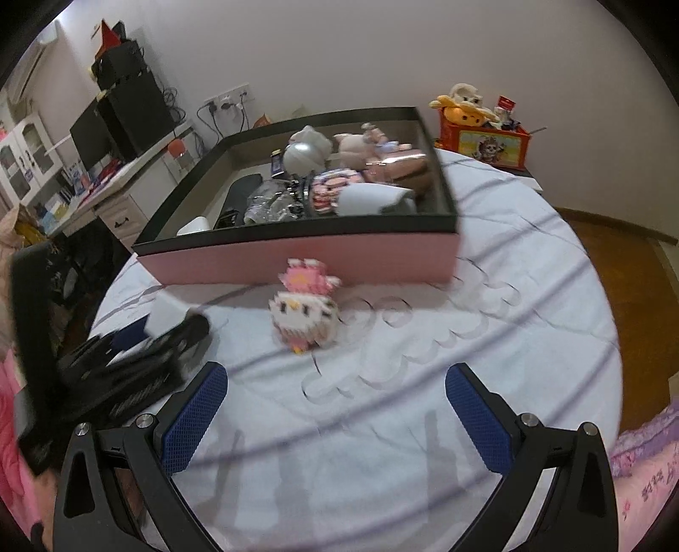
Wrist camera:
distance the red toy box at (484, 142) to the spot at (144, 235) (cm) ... 99
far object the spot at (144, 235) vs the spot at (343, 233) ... spot at (144, 235)
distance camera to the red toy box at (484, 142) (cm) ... 70
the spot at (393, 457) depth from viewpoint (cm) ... 12
